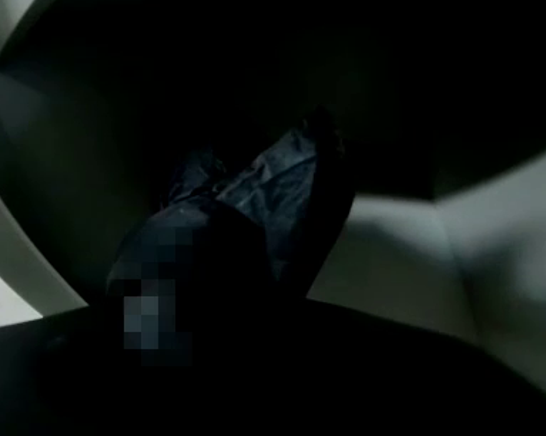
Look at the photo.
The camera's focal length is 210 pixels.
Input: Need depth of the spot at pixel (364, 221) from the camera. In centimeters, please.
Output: Around 22.4 cm.
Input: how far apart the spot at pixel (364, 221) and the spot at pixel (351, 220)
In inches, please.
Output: About 0.5 in, straight-line.
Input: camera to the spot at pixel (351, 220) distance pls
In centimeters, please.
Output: Maybe 22.7 cm.
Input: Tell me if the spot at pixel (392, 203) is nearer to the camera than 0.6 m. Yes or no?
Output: yes
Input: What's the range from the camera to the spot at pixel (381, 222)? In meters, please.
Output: Maybe 0.221 m.
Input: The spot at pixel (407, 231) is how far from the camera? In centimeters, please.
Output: Roughly 20.9 cm from the viewpoint.
